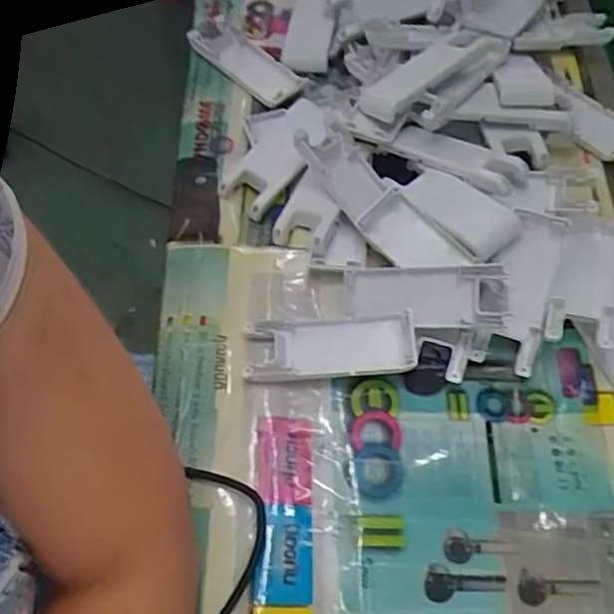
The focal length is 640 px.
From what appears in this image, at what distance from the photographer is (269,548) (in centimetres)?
34.7

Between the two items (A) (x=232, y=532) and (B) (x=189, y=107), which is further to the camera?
(B) (x=189, y=107)

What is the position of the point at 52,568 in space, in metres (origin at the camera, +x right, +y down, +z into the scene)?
(-0.110, 0.113, 0.277)

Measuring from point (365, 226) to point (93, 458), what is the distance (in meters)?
0.24

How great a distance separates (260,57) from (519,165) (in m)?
0.23

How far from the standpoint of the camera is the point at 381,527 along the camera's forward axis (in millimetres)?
362

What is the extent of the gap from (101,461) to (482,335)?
24.8 cm

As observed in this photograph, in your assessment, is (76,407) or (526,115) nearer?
(76,407)

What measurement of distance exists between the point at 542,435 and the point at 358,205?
0.19 metres

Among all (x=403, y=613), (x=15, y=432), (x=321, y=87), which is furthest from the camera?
(x=321, y=87)

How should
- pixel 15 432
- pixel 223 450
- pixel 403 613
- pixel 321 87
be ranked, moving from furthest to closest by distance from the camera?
1. pixel 321 87
2. pixel 223 450
3. pixel 403 613
4. pixel 15 432

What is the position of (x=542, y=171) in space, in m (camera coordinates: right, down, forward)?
(0.170, -0.098, 0.463)

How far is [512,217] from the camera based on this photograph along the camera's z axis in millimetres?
426

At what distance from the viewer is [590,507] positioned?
369mm

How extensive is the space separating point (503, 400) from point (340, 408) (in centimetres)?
10.2

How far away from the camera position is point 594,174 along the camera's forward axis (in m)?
0.44

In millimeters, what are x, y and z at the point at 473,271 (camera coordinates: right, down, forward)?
(101, -21, 389)

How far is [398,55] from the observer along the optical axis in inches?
19.90

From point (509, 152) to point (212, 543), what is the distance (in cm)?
34.0

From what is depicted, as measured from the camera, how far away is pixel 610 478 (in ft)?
1.24

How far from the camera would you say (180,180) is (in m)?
0.47

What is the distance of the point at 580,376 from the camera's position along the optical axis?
405 millimetres
